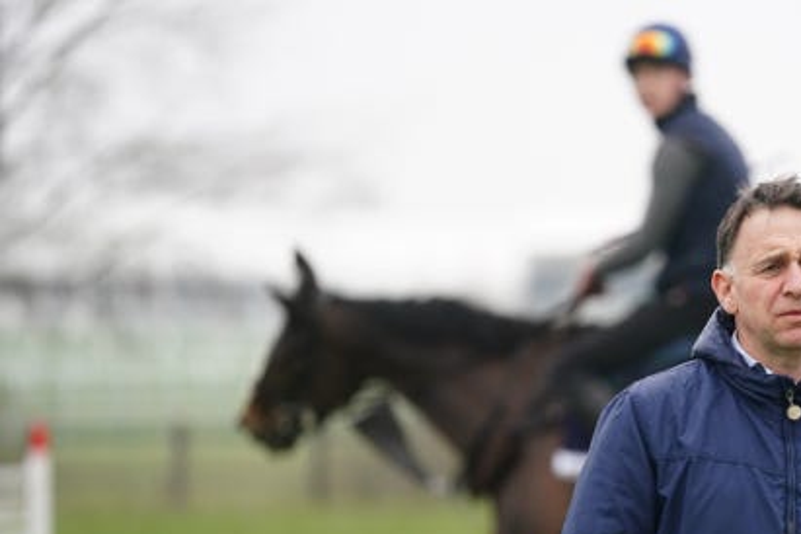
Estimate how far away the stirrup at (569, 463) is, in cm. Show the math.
Endpoints: (550, 460), (586, 460)
Real size ≈ 15.0 cm
Apparent size = 586 − 550 = 36 px
Focal length ≈ 3030 px
Distance = focal length × real size ÷ apparent size = 3030 × 15.0 ÷ 36 = 1262.5 cm
